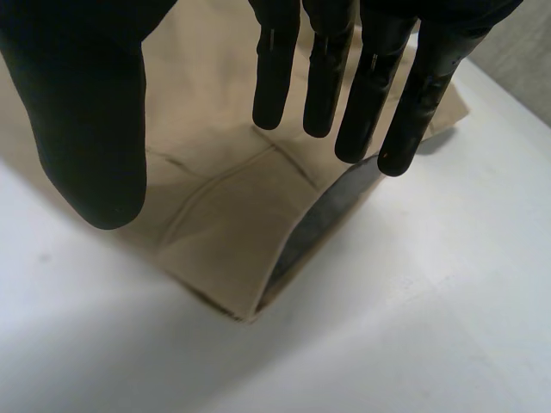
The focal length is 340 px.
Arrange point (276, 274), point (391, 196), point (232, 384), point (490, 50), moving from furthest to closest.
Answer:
point (490, 50)
point (391, 196)
point (276, 274)
point (232, 384)

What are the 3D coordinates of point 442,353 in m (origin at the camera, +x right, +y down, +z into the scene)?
(0.087, 0.077, 0.173)

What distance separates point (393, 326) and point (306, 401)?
0.211 feet

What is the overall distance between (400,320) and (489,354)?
5.7 centimetres

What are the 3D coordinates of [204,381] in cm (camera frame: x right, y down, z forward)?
(-2.6, 6.7, 12.7)

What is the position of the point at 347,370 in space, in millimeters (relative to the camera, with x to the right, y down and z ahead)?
(33, 74, 149)

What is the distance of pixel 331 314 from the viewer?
0.539ft

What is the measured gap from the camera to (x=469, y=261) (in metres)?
0.231

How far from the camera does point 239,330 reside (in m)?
0.143

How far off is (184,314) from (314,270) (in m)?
0.070

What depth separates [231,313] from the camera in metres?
0.149

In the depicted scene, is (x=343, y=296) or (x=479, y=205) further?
(x=479, y=205)

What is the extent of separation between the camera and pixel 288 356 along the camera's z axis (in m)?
0.144

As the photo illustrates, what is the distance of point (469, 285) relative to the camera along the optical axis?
21.5cm

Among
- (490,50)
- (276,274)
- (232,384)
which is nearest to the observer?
(232,384)

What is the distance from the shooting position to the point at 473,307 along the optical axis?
0.203m

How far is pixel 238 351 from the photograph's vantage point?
13.8 centimetres

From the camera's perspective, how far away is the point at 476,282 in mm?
219

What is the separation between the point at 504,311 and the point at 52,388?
0.241m

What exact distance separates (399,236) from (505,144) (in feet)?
0.990

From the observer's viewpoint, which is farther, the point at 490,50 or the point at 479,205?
the point at 490,50

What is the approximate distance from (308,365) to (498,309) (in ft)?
0.468
